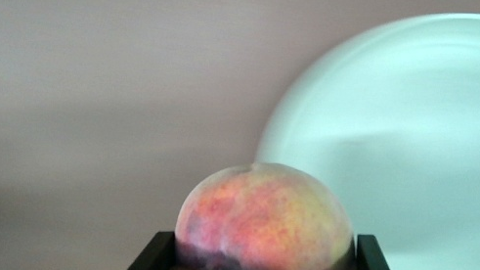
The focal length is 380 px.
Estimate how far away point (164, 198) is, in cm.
29.1
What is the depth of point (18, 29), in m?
0.290
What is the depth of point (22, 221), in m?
0.313
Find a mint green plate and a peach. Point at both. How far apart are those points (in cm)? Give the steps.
Mint green plate: pixel (453, 127), depth ~ 24.9 cm
Peach: pixel (262, 222), depth ~ 12.4 cm
Difference across the image ~ 11.8 cm
Depth difference = 24.9 - 12.4 = 12.5 cm
Distance = sqrt(difference across the image**2 + depth difference**2) = sqrt(11.8**2 + 12.5**2) = 17.2 cm
